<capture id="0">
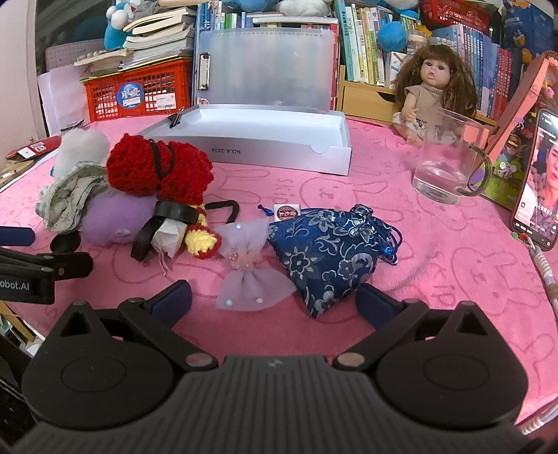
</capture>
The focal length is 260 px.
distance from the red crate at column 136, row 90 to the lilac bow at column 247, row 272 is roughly 696 millimetres
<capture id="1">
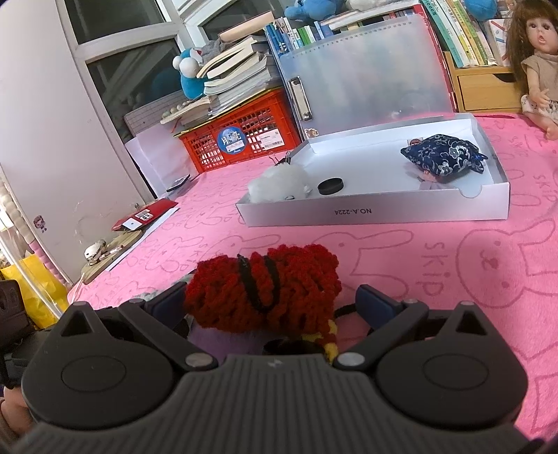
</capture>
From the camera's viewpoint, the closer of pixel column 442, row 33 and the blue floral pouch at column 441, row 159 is the blue floral pouch at column 441, row 159.
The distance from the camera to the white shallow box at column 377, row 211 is 228 millimetres.
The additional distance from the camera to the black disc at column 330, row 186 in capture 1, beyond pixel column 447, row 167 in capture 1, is 128 millimetres.
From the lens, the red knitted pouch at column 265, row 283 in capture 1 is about 120 millimetres away.
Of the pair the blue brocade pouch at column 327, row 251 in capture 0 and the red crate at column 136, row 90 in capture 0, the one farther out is the red crate.
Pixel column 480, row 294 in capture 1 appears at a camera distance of 127 millimetres.
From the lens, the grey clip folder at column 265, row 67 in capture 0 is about 536 millimetres away.
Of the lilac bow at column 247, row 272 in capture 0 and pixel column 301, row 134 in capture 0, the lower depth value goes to the lilac bow at column 247, row 272 in capture 0.
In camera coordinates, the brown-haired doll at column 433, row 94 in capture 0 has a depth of 428 millimetres.
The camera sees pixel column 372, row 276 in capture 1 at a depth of 188 millimetres.
